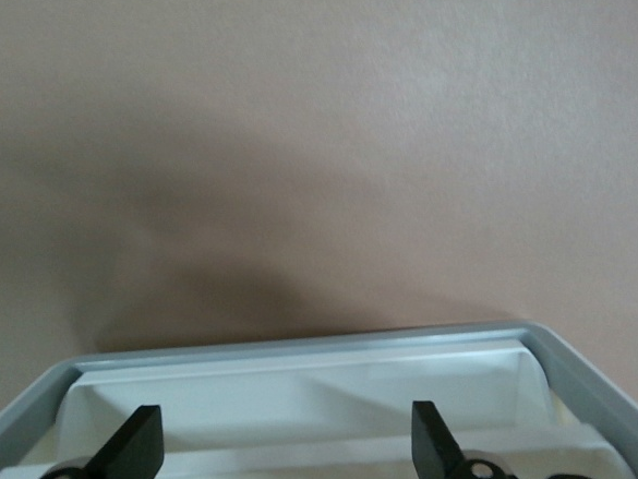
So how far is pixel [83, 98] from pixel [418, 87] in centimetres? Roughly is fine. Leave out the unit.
17
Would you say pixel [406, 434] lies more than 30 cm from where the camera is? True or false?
false
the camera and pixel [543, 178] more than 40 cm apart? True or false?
false
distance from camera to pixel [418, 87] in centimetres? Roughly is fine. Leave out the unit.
21
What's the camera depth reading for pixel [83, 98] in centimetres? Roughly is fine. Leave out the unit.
21
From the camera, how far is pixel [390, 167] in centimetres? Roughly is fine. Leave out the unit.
22
